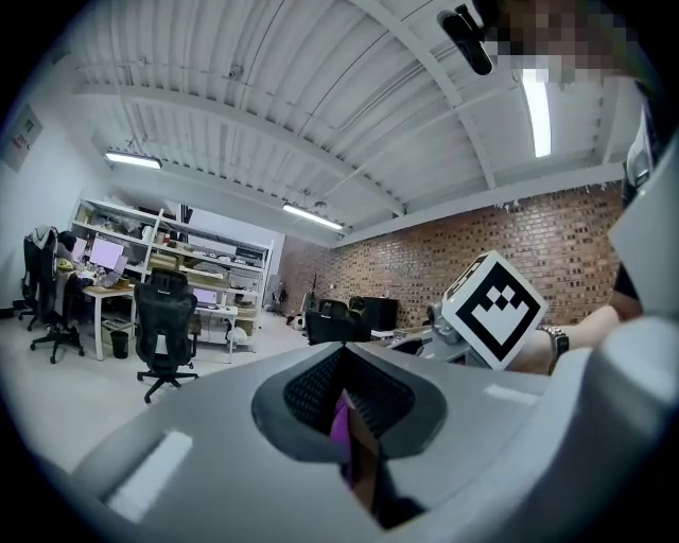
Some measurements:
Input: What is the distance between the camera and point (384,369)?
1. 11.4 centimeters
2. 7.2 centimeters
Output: 2.
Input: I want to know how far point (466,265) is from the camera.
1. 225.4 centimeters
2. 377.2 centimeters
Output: 1.
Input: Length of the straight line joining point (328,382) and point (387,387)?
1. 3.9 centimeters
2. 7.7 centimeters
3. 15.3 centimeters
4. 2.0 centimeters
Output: 1.
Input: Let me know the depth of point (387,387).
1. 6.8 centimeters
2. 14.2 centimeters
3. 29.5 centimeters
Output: 1.
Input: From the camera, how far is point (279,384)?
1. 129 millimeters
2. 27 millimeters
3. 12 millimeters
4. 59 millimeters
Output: 4.
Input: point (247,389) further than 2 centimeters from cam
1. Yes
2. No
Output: 1.
